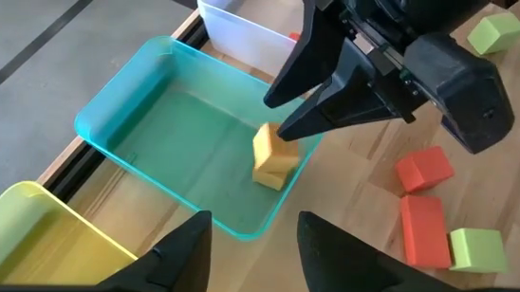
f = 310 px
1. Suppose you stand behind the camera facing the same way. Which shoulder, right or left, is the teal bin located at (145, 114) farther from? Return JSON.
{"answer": "right"}
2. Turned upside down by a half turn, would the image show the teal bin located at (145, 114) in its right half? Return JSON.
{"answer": "yes"}
